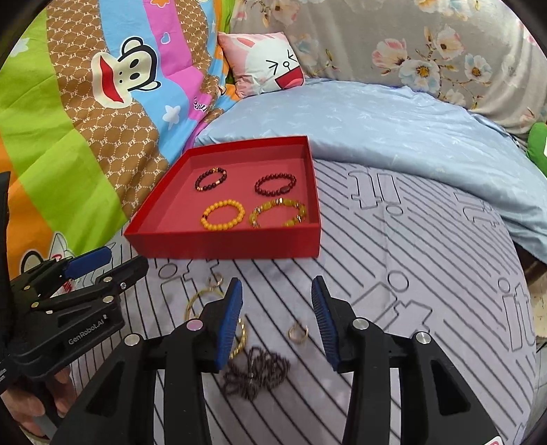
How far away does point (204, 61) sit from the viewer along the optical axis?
0.525 meters

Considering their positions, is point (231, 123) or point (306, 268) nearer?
point (306, 268)

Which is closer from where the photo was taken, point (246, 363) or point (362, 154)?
point (246, 363)

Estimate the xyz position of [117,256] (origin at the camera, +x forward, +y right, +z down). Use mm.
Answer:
(265, -240, 49)

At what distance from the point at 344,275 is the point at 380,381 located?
0.557 ft

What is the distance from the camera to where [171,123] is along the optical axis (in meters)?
0.416

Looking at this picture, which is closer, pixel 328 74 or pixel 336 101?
pixel 336 101

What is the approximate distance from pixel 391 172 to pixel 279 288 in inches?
11.29

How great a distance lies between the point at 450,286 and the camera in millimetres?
172

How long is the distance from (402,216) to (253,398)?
0.907ft

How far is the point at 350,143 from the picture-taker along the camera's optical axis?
0.367m

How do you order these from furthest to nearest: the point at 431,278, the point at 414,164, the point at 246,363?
the point at 414,164
the point at 431,278
the point at 246,363

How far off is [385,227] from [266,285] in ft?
0.541

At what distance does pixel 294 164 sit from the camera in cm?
38.7

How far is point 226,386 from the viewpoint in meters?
0.141

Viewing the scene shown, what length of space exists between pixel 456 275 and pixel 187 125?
0.595m

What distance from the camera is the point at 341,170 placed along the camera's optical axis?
354mm

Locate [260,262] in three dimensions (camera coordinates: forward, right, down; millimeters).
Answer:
(235, -15, 44)

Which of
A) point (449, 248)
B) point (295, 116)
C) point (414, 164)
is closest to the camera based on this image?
point (449, 248)

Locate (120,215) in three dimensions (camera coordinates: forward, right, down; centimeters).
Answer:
(32.3, -27.9, -1.6)

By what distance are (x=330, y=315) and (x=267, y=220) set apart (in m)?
0.206

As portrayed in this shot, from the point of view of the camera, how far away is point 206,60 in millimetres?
534

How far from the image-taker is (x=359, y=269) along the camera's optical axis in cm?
21.2
